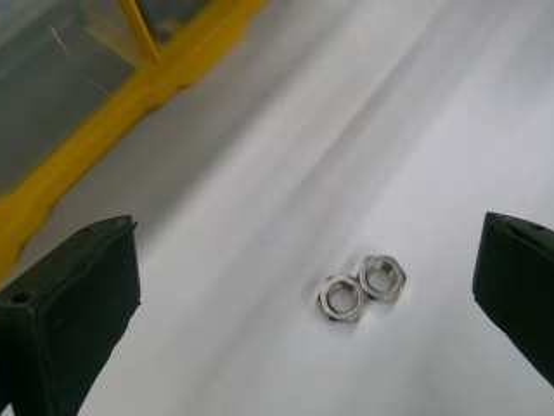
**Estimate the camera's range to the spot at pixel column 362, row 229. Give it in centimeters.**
19.7 centimeters

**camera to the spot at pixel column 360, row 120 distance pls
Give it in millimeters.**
222 millimeters

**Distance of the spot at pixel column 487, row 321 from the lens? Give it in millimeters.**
179 millimeters

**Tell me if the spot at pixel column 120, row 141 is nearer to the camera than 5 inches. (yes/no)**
no

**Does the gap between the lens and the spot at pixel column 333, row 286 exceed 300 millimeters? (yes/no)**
no

